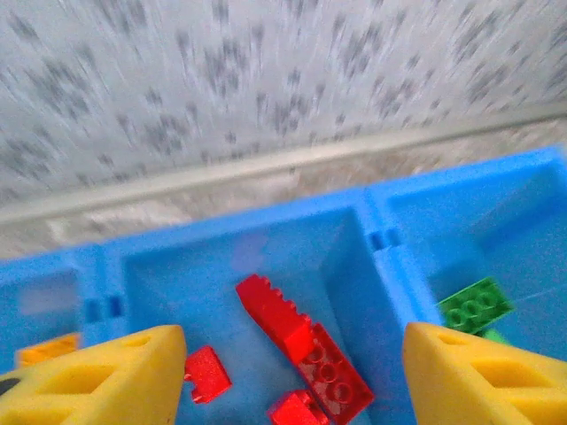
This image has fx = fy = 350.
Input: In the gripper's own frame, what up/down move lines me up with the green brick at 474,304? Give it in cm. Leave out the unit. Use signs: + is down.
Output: 11.3
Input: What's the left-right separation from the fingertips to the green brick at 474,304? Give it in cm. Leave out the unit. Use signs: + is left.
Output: -14.6
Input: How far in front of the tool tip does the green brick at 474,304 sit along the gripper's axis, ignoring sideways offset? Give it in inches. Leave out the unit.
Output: 5.9
